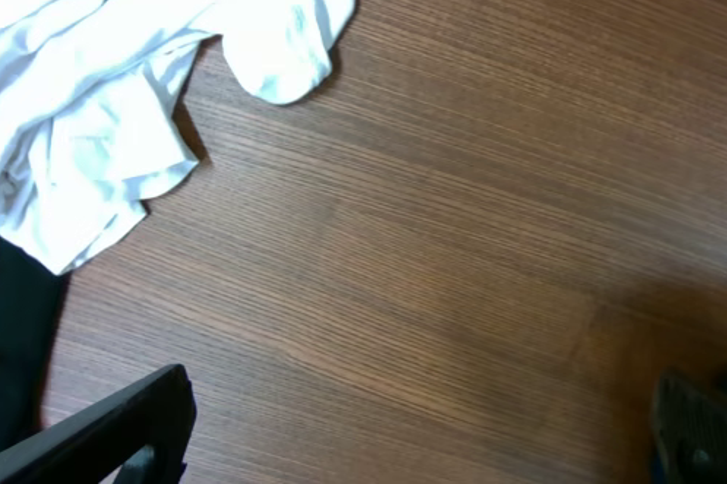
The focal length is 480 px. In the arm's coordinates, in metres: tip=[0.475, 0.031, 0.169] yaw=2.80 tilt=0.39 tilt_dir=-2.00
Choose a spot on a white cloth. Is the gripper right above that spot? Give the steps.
White cloth: at (76, 59)
Spot straight below the gripper: (413, 258)
Gap right in the picture ~ -0.169 m
Gap up in the picture ~ 0.103 m
Picture right, in the arm's axes = (cos(yaw), sin(yaw)) = (cos(2.80), sin(2.80)) = (-0.942, 0.335)
Picture up, in the arm's axes = (-sin(yaw), cos(yaw)) = (-0.335, -0.942)
Move = gap right * picture right + gap up * picture up = -0.169 * (-0.942, 0.335) + 0.103 * (-0.335, -0.942) = (0.125, -0.154) m
New position = tip + move = (0.475, 0.031) + (0.125, -0.154) = (0.600, -0.123) m
Distance to move = sqrt(0.125**2 + (-0.154)**2) = 0.198 m
Lined up (within 0.02 m)? 0.198 >= 0.02, so no
